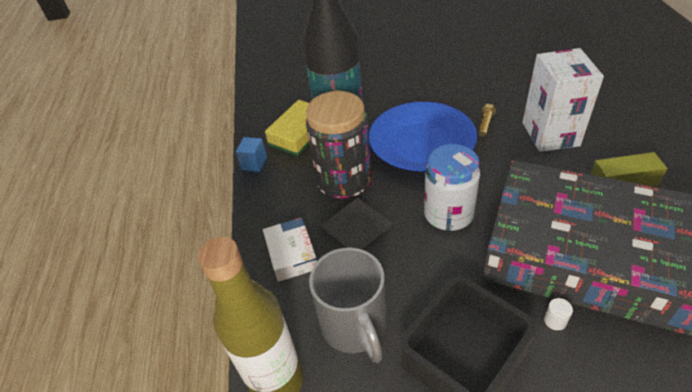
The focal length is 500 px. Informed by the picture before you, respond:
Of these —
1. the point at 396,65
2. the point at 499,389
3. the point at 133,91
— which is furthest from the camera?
the point at 133,91

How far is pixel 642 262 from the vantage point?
0.531 meters

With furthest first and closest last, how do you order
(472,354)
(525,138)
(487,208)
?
(525,138), (487,208), (472,354)

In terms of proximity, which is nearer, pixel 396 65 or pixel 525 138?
pixel 525 138

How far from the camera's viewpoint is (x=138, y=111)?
234.4 cm

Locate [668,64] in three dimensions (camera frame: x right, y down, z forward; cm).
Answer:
(56.6, -23.0, 87.0)

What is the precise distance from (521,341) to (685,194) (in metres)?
0.284

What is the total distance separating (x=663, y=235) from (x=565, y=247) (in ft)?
0.358

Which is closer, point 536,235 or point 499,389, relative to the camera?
point 499,389

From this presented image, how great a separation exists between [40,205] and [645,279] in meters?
2.099

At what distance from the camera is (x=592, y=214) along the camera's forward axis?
1.906 feet

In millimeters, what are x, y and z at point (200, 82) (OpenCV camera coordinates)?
(-724, -562, 2465)

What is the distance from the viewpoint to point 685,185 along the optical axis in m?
0.679

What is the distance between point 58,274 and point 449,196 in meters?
1.596

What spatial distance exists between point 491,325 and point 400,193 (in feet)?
0.763

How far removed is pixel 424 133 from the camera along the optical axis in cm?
79.7

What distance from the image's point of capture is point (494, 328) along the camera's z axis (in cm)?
55.8

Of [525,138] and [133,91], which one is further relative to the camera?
[133,91]

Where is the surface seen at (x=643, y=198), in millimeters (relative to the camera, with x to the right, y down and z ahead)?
(354, 2, 591)

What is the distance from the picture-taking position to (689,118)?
77.0cm

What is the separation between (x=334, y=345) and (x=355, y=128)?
269 millimetres

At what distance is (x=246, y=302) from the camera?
40.7cm

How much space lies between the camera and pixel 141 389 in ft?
4.596
